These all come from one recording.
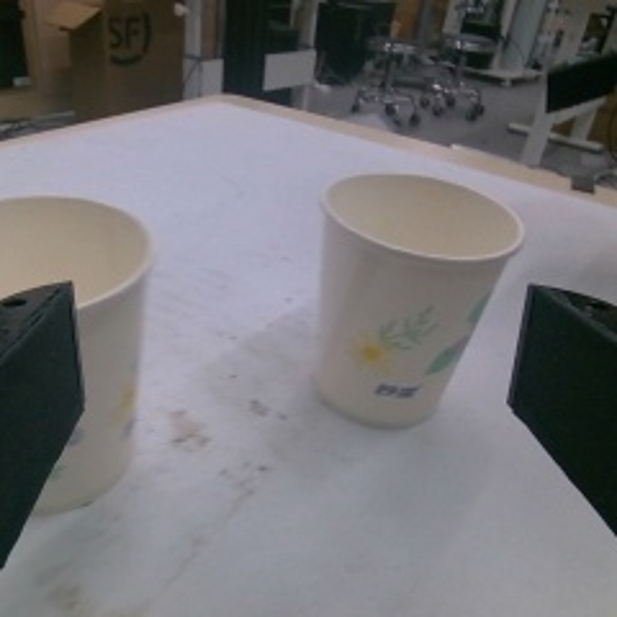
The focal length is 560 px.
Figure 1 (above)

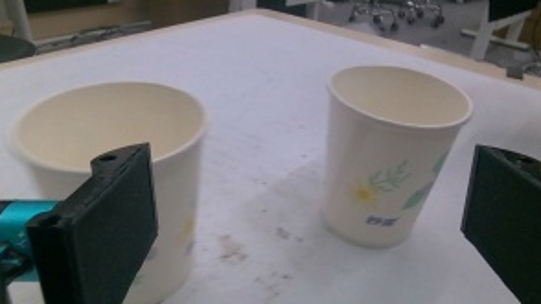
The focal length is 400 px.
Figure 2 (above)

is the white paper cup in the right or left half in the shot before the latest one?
right
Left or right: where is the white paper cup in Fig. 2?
right
